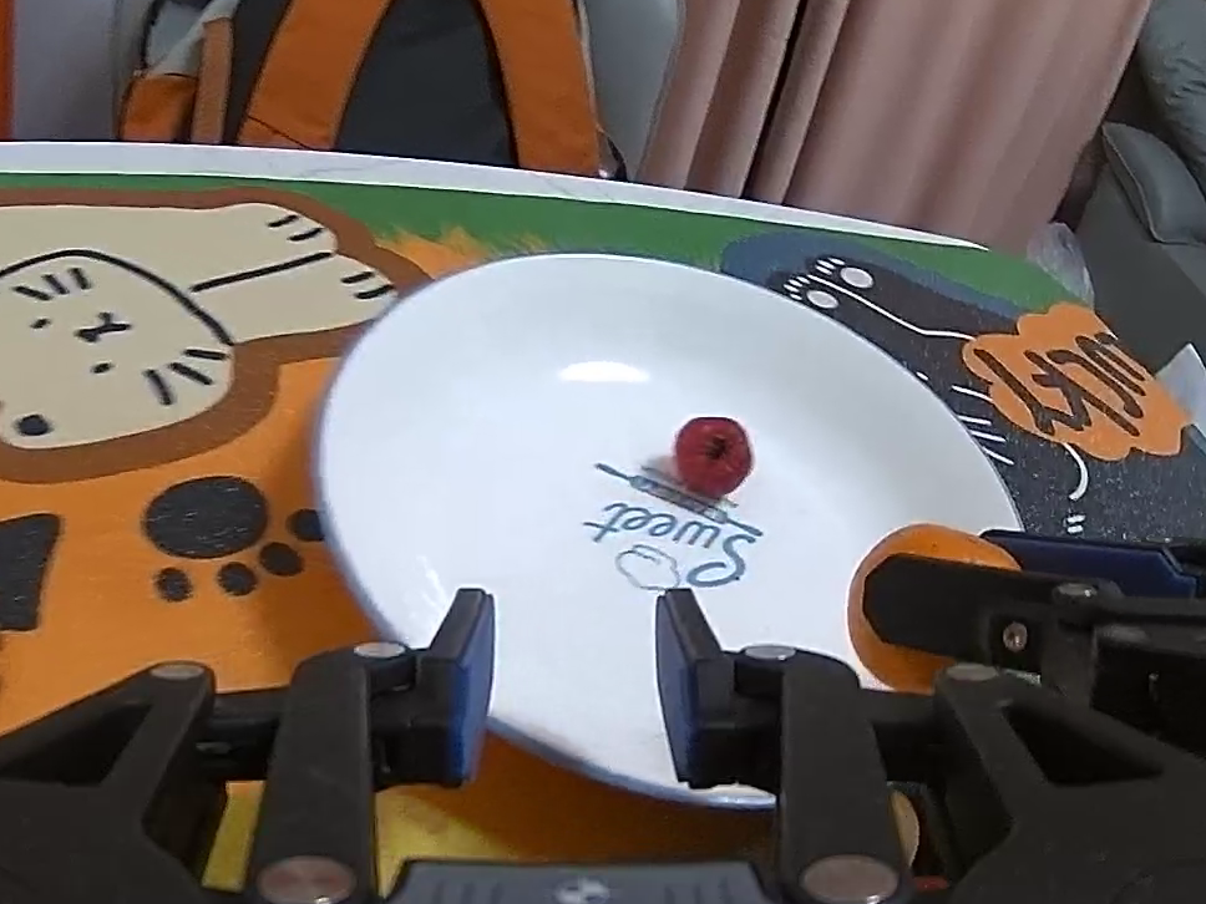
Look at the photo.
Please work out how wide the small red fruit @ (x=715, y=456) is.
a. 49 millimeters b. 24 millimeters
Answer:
b
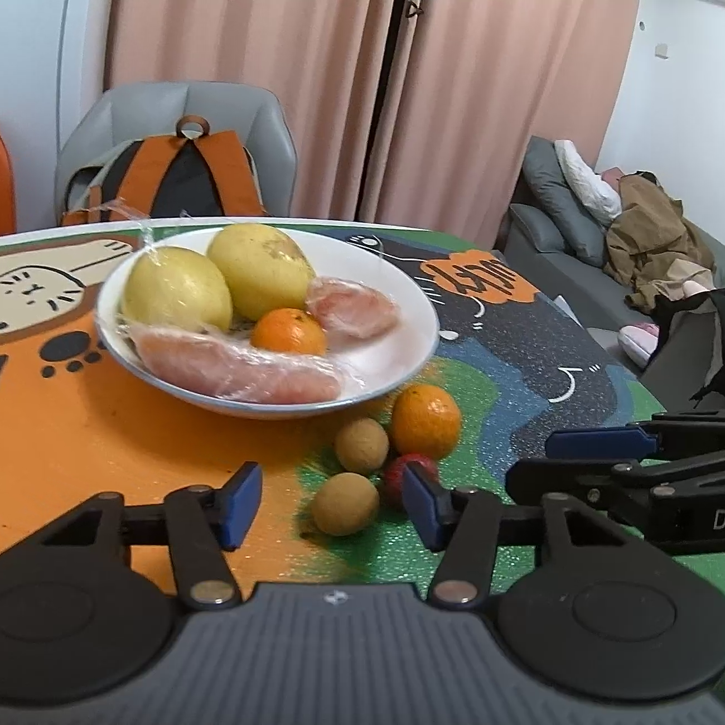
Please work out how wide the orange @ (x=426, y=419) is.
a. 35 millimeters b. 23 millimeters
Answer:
a
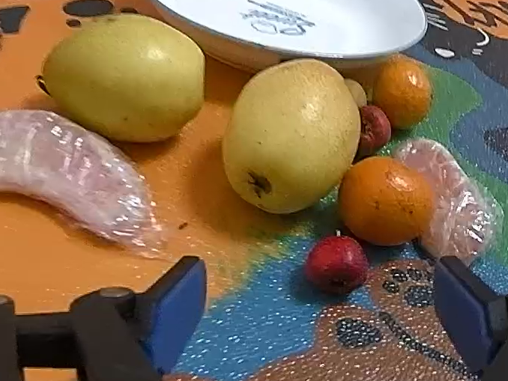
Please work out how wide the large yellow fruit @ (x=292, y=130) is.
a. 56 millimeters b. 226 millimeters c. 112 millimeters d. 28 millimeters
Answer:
a
